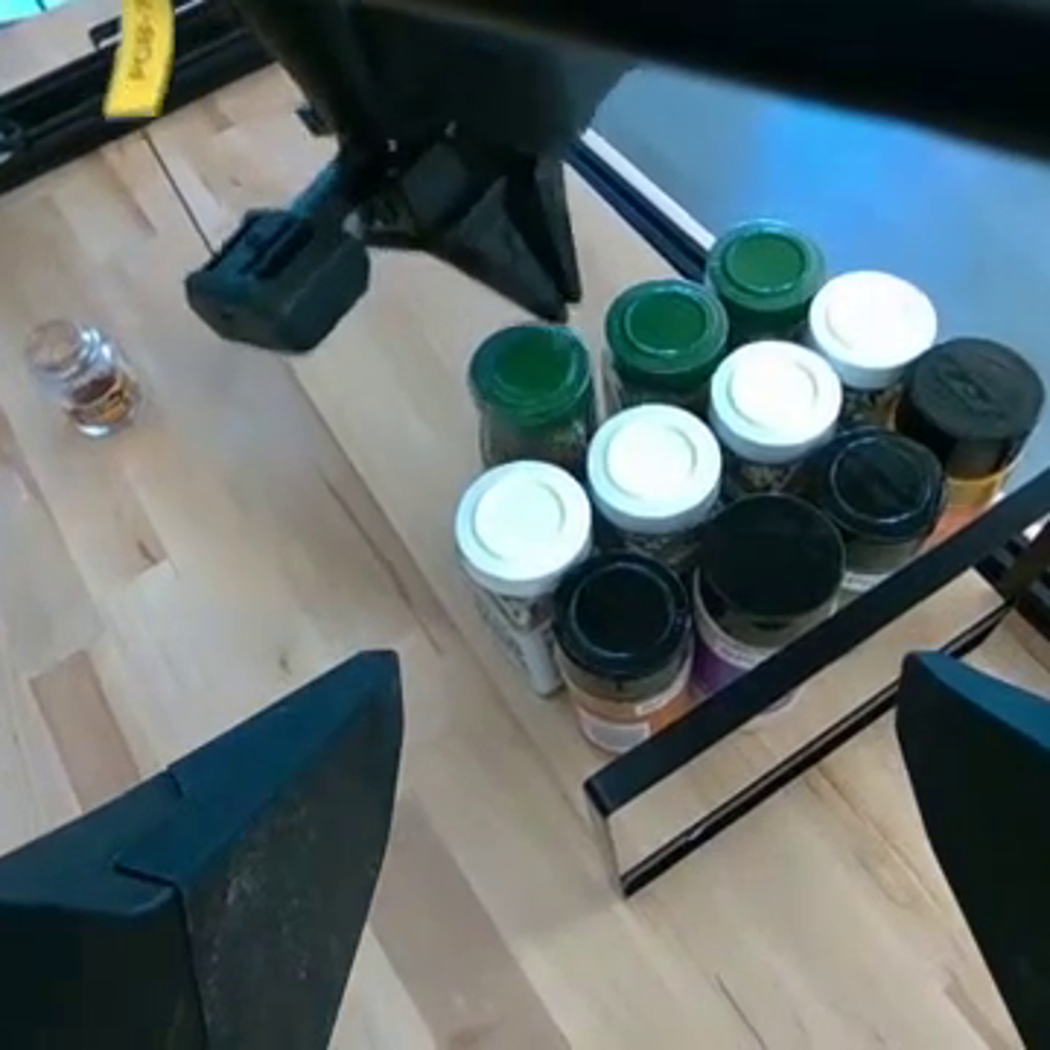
From the green-lidded jar at pixel (532, 368), in which camera directions and by how much does the white lid at pixel (654, 456) lie? Left/right, up/down, forward/back please. Use centimeters.
=> 4.2cm to the right, 3.3cm down, 2.0cm back
At a 1.8cm opening, is the white lid too wide for the gripper fingers? True or false?
=> True
